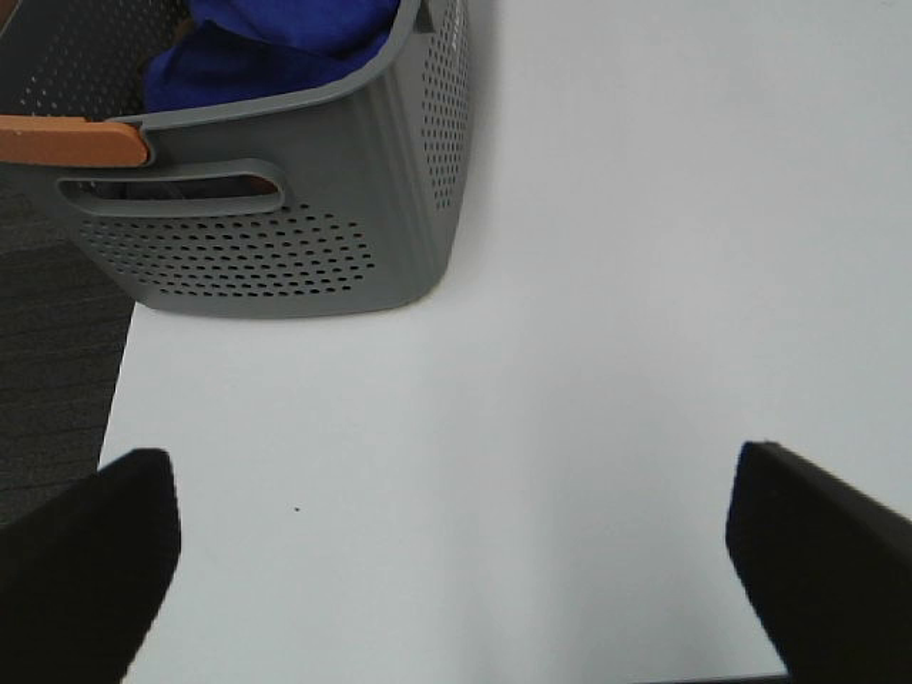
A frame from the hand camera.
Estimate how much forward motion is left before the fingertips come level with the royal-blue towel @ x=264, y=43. 0.408 m
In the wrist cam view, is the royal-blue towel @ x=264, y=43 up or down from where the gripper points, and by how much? Up by 0.072 m
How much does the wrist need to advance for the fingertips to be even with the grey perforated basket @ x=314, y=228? 0.280 m
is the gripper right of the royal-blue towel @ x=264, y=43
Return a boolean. True
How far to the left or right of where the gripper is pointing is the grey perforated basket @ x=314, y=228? Left by 0.073 m
